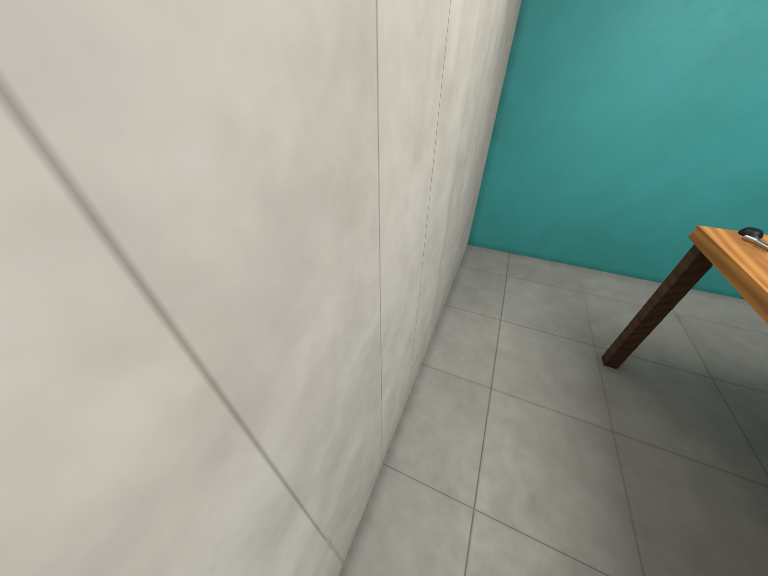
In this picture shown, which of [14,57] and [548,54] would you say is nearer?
[14,57]

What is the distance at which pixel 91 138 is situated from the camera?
111mm

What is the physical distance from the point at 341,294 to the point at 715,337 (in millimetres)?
2306

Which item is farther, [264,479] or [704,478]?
[704,478]

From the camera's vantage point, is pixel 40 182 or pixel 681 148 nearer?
pixel 40 182

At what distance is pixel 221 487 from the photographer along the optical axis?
238 millimetres

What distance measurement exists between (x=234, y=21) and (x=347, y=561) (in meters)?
1.219

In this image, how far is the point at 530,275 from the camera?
201.2 cm

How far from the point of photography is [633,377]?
1.344 m

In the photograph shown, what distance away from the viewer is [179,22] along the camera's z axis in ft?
0.421

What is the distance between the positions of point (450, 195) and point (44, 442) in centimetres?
98.4

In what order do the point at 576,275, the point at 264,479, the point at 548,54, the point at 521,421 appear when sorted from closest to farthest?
the point at 264,479
the point at 521,421
the point at 548,54
the point at 576,275

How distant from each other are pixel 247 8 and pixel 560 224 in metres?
2.307

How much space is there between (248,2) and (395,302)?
1.700 feet

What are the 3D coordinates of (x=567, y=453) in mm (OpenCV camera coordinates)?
(735, 663, 1078)

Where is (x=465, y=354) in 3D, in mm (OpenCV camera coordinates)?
(440, 359, 1454)

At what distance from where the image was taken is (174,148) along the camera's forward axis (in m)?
0.140

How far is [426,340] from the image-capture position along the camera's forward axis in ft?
4.475

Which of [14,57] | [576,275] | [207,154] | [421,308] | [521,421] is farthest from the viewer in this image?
[576,275]

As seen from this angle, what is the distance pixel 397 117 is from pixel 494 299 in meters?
1.626

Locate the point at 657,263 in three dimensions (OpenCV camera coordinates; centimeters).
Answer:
(190.8, -17.1, 187.8)

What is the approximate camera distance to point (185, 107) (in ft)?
0.458

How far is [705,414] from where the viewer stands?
119.9 cm
